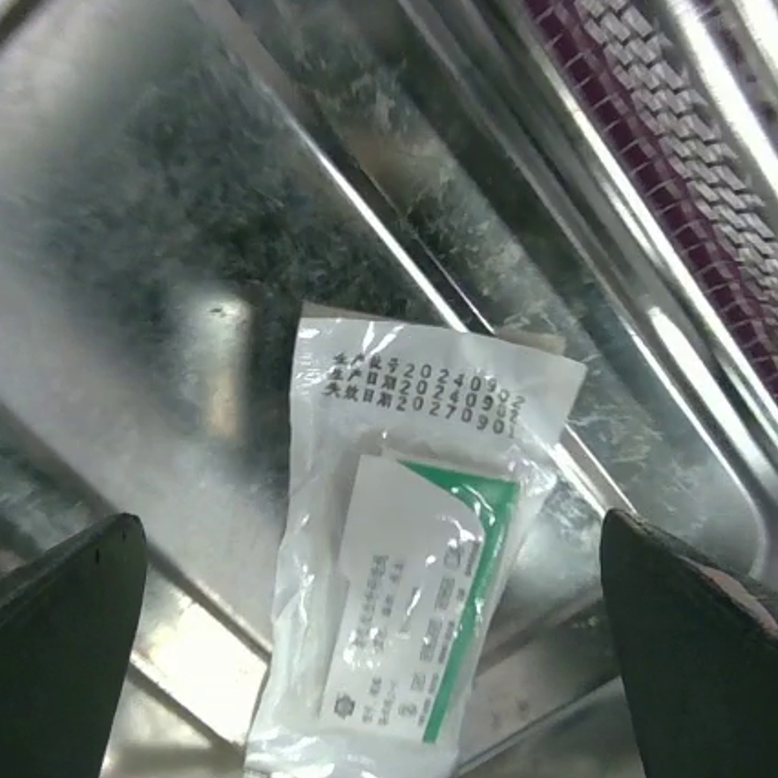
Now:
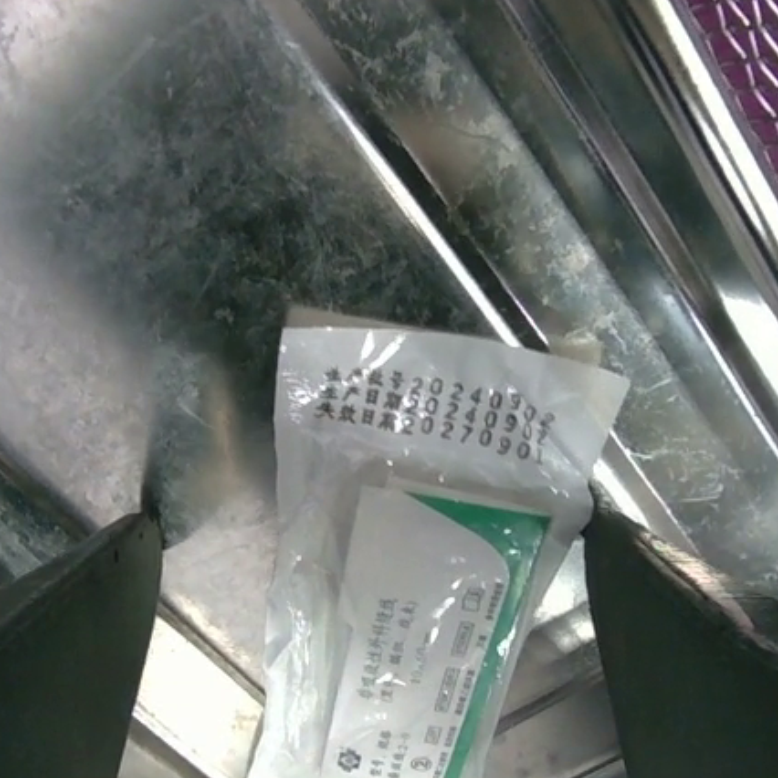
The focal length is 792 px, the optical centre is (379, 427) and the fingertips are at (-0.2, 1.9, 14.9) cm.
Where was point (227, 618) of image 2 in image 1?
[228, 578]
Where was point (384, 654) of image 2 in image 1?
[377, 607]
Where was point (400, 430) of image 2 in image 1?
[395, 407]
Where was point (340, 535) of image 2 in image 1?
[341, 499]
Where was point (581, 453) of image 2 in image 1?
[546, 429]
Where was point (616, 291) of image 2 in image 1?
[544, 282]
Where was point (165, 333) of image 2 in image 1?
[168, 329]
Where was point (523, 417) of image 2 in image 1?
[498, 398]
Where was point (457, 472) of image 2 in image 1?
[443, 444]
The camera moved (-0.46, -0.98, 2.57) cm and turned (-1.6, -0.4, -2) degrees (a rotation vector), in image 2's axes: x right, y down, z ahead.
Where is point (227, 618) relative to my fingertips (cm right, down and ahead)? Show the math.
Match in image 1: (228, 578)
Lens distortion: small
With the camera's turn undone = (228, 578) rotated by (1.6, 0.4, 2) degrees = (230, 550)
Disparity in y = 550 - 618 = -68 px
Pixels from centre = 550 - 427 = 123 px
Depth = (focal length * move down - pixels from centre * move ahead) / disparity = (792 * (-0.98) - 123 * 2.57) / (-68) = (-776.16 - 316.11) / (-68) = -1092.27 / (-68) = 16.1 cm
Right of the camera = (x - centre x) * depth / focal length = (227 - 379) * 16.1 / 792 = -3.1 cm
Down from the camera = (y - centre y) * depth / focal length = (618 - 427) * 16.1 / 792 = 3.9 cm
From the fingertips = (right, down, depth) - fingertips = (-3.1, 3.9, 16.1) - (-0.2, 1.9, 14.9) = (-2.9, 2.0, 1.2) cm
If I closed now, would that point be between the fingertips? no
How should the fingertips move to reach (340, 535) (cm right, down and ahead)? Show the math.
Match in image 1: (341, 499)
Lens distortion: small
With the camera's turn undone = (341, 499) rotated by (1.6, 0.4, 2) degrees = (345, 475)
Disparity in y = 475 - 535 = -60 px
Pixels from centre = 475 - 427 = 48 px
Depth = (focal length * move down - pixels from centre * move ahead) / disparity = (792 * (-0.98) - 48 * 2.57) / (-60) = (-776.16 - 123.36) / (-60) = -899.52 / (-60) = 15.0 cm
Right of the camera = (x - centre x) * depth / focal length = (340 - 379) * 15.0 / 792 = -0.7 cm
Down from the camera = (y - centre y) * depth / focal length = (535 - 427) * 15.0 / 792 = 2.0 cm
From the fingertips = (right, down, depth) - fingertips = (-0.7, 2.0, 15.0) - (-0.2, 1.9, 14.9) = (-0.5, 0.1, 0.1) cm
If I closed now, would that point be between the fingertips? yes
